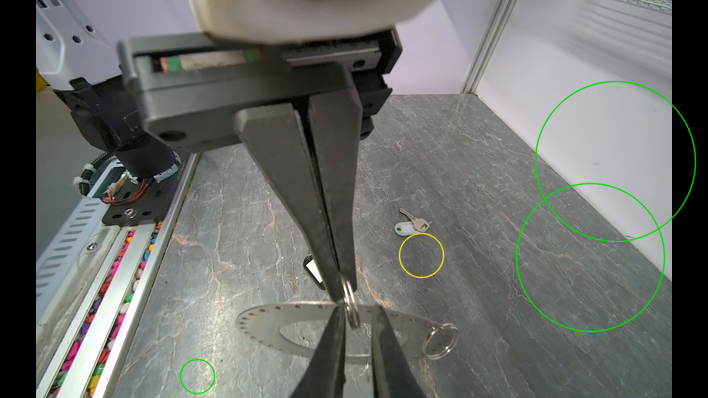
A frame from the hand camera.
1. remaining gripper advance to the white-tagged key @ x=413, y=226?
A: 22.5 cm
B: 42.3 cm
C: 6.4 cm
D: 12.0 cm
A
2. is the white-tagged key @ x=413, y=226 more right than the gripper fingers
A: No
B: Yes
B
